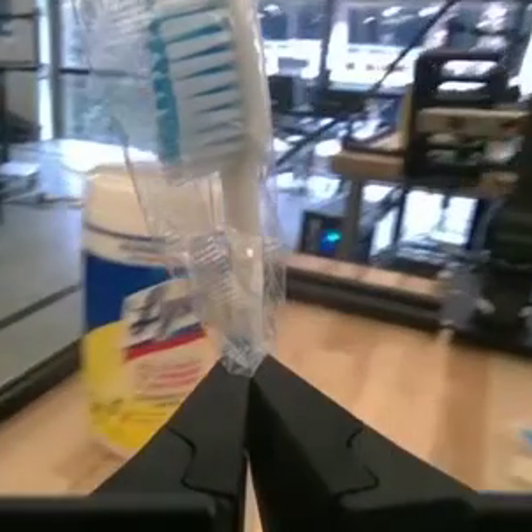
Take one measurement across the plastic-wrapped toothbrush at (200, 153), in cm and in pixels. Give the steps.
Real span ~ 2.1 cm
Endpoints: (131, 168), (269, 140)
Span in pixels = sqrt((269 - 131)**2 + (168 - 140)**2) = 141 px
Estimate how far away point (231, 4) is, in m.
0.074
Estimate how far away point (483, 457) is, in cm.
46.1
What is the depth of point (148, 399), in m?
0.409
